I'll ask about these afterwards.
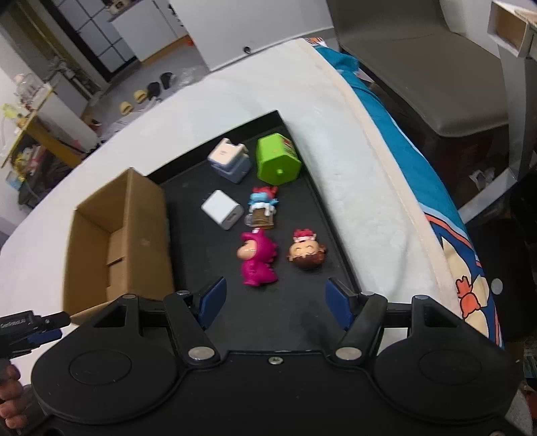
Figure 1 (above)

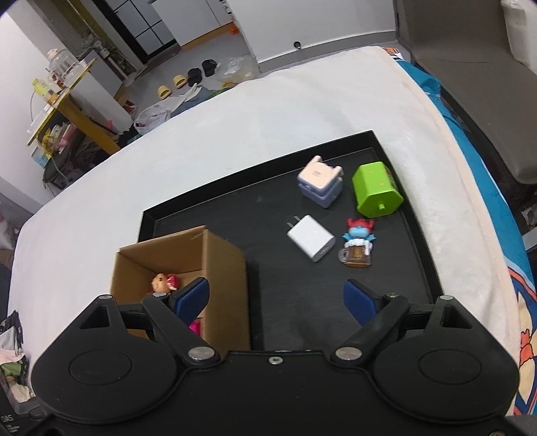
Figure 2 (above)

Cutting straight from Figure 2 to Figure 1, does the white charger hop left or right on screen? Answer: left
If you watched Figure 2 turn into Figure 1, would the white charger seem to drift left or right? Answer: left
